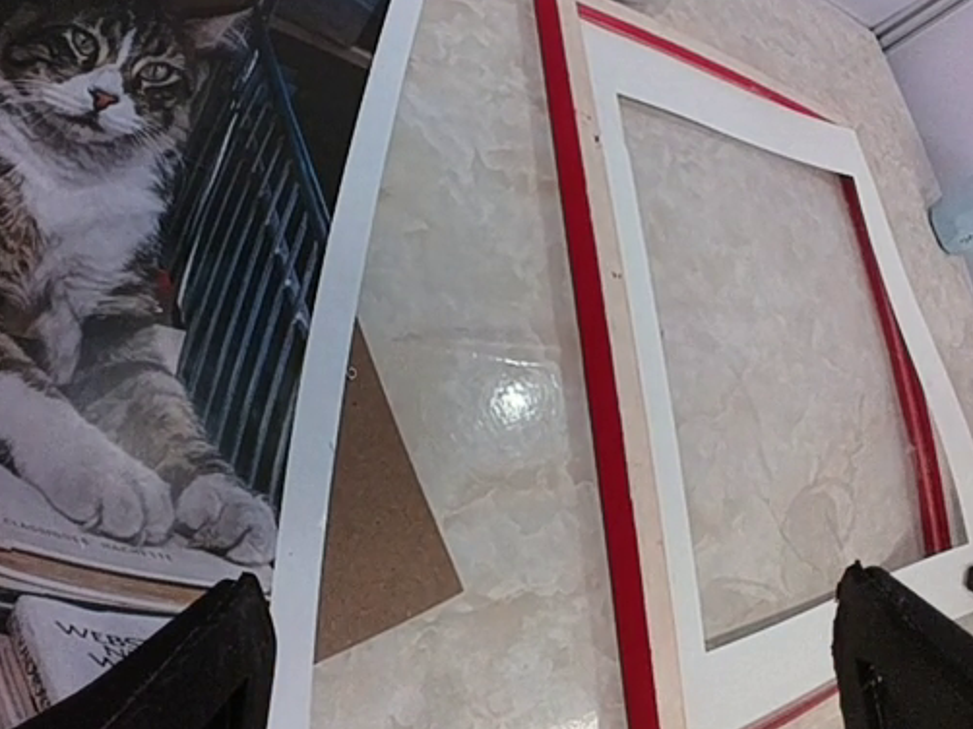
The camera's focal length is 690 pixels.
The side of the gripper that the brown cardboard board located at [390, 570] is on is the left.
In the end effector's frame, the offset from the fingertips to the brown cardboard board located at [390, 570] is 5.4 cm left, 10.3 cm down and 9.4 cm forward.
